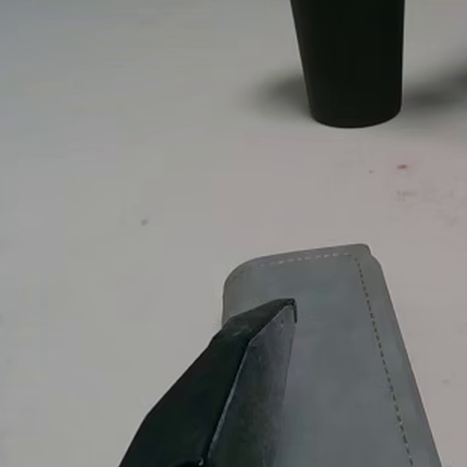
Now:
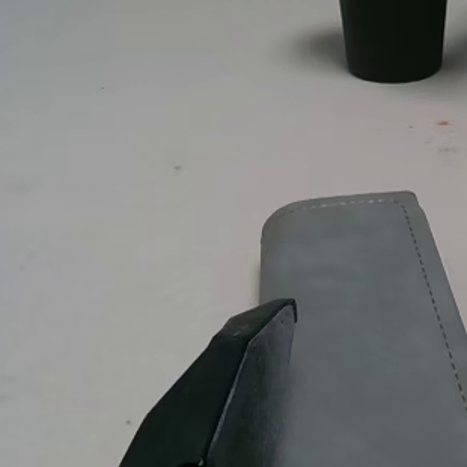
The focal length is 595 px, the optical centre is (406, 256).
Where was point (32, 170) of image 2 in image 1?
[0, 230]
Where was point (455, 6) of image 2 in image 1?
[413, 46]
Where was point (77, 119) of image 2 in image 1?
[45, 175]
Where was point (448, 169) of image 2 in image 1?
[406, 213]
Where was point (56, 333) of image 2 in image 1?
[24, 396]
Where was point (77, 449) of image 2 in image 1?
out of view
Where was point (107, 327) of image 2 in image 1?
[74, 388]
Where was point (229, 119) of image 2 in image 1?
[195, 170]
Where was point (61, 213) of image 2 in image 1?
[28, 272]
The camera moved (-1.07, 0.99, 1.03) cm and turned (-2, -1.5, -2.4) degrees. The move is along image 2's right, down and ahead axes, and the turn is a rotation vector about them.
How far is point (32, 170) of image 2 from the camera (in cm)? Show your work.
Match in image 1: (0, 230)
Lens distortion: too large to triangulate
Depth by eye ~ 27.7 cm
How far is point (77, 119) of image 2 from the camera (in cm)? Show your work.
Match in image 1: (45, 175)
Lens distortion: too large to triangulate
Depth by eye ~ 32.0 cm
